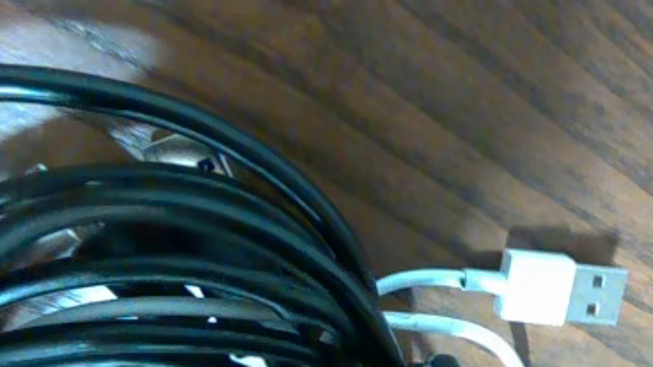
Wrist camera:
**Question:** Need depth of pixel [527, 236] from the camera.
[A] 3 in [B] 4 in
**Answer:** B

**Question:** Which is further into the scene, pixel [15, 0] or pixel [448, 234]?
[A] pixel [15, 0] [B] pixel [448, 234]
**Answer:** B

**Question:** Give me the range from the camera to pixel [153, 107].
[A] 13 in [B] 7 in [C] 4 in [D] 2 in
**Answer:** C

**Question:** Can you tell how far pixel [73, 334] is from the camera? No need to be exact.
**Answer:** 4 in

**Question:** Looking at this photo, what's the depth of pixel [192, 0]?
[A] 2 in [B] 4 in
**Answer:** B

**Question:** Checking: how far is pixel [359, 146] from my camera right now?
[A] 7 in [B] 4 in [C] 2 in
**Answer:** B

**Question:** Distance between pixel [527, 236] and pixel [192, 0] please
[A] 3 in [B] 6 in [C] 11 in
**Answer:** A

